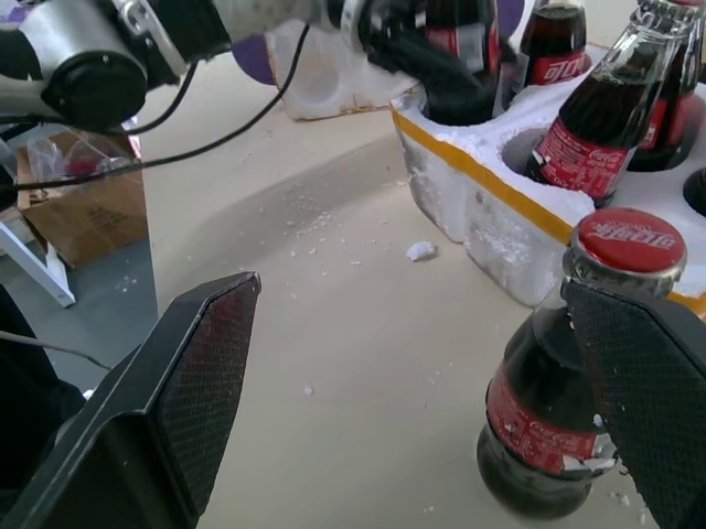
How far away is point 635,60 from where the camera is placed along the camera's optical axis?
21.7 cm

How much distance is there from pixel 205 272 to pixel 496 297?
0.805 feet

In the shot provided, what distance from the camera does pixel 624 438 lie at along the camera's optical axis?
3.03 inches

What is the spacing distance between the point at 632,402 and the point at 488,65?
0.28 m

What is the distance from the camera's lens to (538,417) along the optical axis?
15.4 centimetres

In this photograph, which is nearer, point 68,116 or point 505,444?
point 505,444

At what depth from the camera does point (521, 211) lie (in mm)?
251

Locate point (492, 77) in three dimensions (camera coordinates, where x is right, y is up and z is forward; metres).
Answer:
(0.104, 0.134, 0.311)

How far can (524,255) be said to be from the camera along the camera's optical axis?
0.27m

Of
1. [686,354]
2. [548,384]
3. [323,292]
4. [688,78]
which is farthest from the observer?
[323,292]

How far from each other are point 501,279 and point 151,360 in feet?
0.92

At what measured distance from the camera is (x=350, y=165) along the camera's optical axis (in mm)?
465

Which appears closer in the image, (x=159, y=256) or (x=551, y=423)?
(x=551, y=423)

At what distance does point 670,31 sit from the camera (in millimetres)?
208

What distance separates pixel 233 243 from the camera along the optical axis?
1.339ft

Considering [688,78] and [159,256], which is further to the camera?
[159,256]

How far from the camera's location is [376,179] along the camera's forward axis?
0.44 metres

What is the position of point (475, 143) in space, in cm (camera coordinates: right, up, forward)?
(8.3, 7.8, 28.2)

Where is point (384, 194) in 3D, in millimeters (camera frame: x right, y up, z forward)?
(35, 67, 422)

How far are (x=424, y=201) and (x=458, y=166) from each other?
0.08 metres

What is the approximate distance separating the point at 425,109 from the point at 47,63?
0.25 meters

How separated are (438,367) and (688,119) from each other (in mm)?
223

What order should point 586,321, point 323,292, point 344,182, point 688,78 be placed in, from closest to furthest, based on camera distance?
point 586,321 → point 688,78 → point 323,292 → point 344,182
